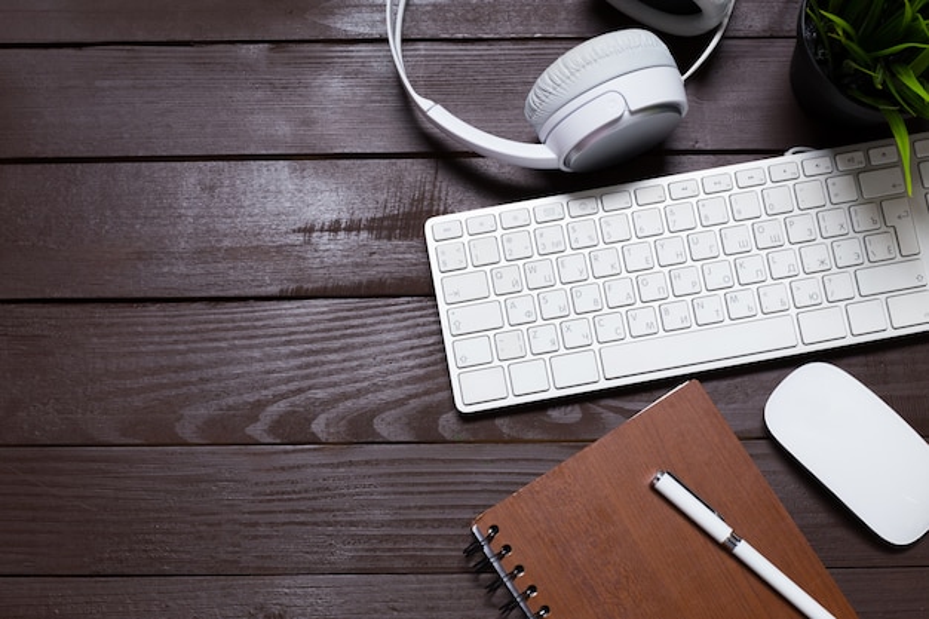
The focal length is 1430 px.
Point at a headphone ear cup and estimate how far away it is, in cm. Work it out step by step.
Pixel: (607, 98)
Edge pixels: (536, 132), (675, 66)
Size in the image = √((675 − 536)² + (132 − 66)²) = 154 px
Real size ≈ 8.2 cm
Depth = focal length × real size ÷ size in the image = 1430 × 8.2 ÷ 154 = 76.1 cm
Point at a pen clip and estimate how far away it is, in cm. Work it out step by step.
Pixel: (687, 489)
Edge pixels: (656, 472), (724, 518)
Size in the image = √((724 − 656)² + (518 − 472)²) = 82 px
Real size ≈ 4.5 cm
Depth = focal length × real size ÷ size in the image = 1430 × 4.5 ÷ 82 = 78.5 cm
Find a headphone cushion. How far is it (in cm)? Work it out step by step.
Pixel: (594, 69)
Edge pixels: (526, 103), (658, 37)
Size in the image = √((658 − 526)² + (103 − 37)²) = 148 px
Real size ≈ 7.8 cm
Depth = focal length × real size ÷ size in the image = 1430 × 7.8 ÷ 148 = 75.4 cm
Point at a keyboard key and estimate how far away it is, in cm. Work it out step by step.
Pixel: (698, 346)
Edge pixels: (603, 364), (794, 330)
Size in the image = √((794 − 603)² + (364 − 330)²) = 194 px
Real size ≈ 10.7 cm
Depth = focal length × real size ÷ size in the image = 1430 × 10.7 ÷ 194 = 78.9 cm
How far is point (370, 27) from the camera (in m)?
0.834
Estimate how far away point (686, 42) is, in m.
0.821
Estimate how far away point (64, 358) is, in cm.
81.6
